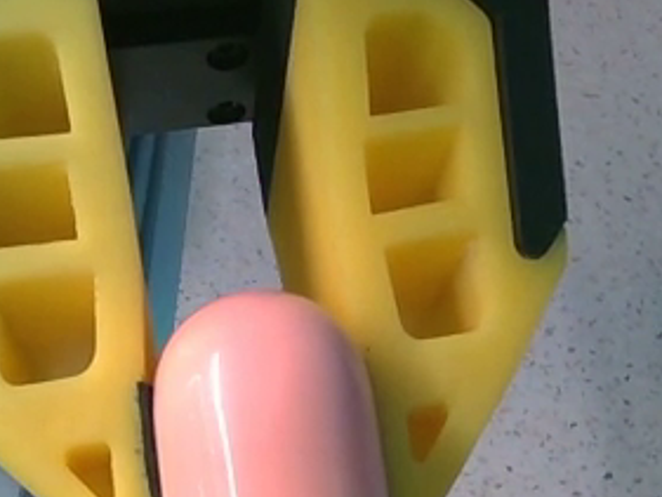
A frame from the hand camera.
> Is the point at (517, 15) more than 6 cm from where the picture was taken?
Yep
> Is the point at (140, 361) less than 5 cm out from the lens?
Nope
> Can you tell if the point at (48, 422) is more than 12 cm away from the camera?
Nope
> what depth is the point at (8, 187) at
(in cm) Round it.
9 cm
